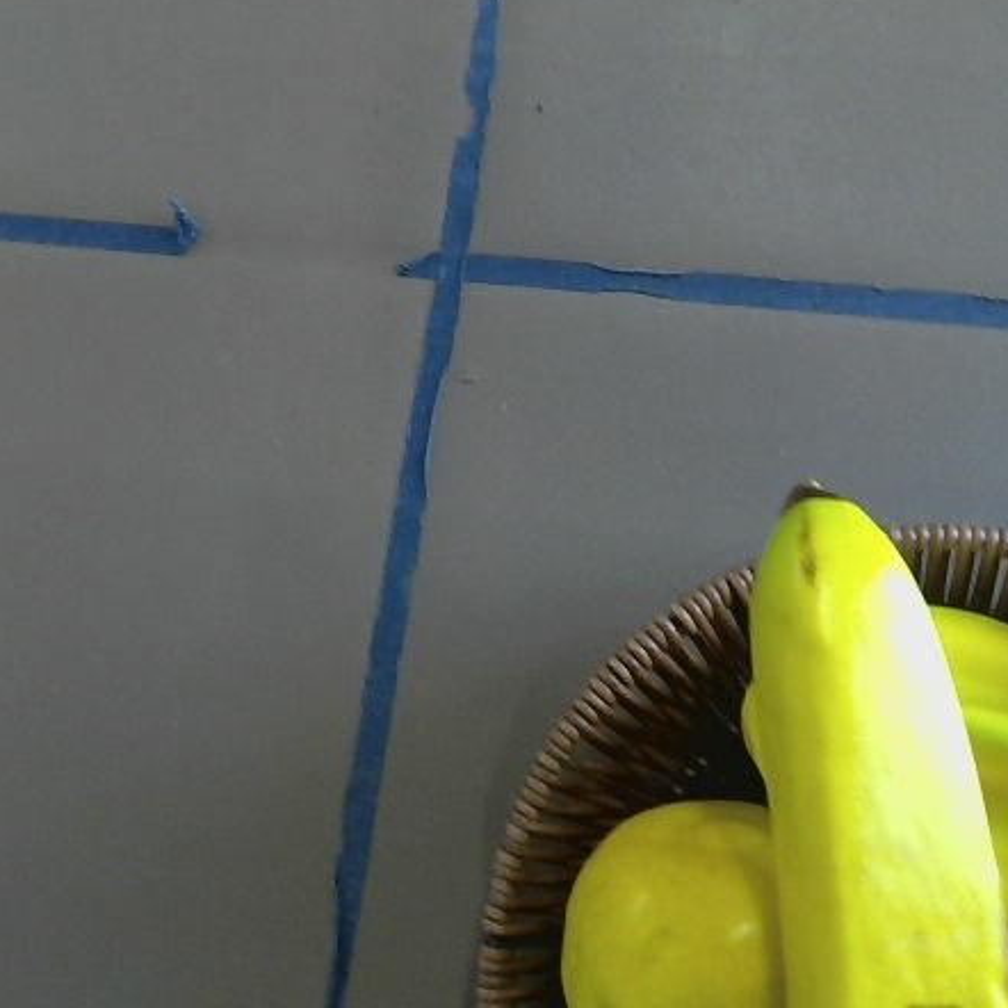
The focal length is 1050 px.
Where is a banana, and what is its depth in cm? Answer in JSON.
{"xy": [892, 917], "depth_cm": 19.0}
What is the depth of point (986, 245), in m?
0.323
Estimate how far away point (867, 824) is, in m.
0.195
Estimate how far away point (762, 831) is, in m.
0.238
